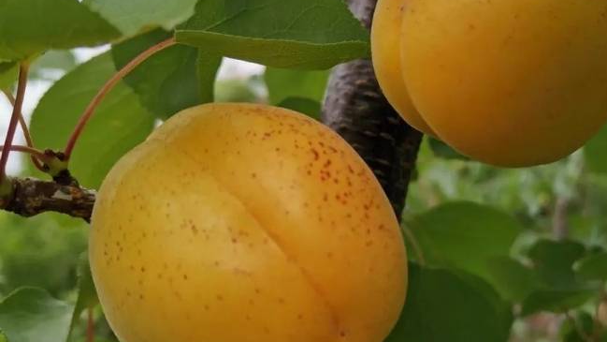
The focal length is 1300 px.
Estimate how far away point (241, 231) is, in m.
0.214
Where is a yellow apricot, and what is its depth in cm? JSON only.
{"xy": [247, 255], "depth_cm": 21.3}
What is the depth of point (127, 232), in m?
0.216
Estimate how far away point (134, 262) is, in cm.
21.4
